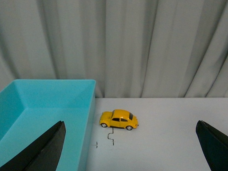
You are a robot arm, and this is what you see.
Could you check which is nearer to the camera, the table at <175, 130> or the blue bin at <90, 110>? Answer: the blue bin
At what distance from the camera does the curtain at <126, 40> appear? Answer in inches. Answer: approximately 17.8 inches
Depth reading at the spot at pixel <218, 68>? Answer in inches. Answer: approximately 20.2 inches
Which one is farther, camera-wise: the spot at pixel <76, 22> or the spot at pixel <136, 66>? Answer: the spot at pixel <136, 66>
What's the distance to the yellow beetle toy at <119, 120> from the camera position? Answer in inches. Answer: approximately 17.0 inches
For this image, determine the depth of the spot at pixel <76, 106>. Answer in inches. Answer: approximately 20.1 inches
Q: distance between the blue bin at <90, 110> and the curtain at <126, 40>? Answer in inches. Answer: approximately 8.6 inches
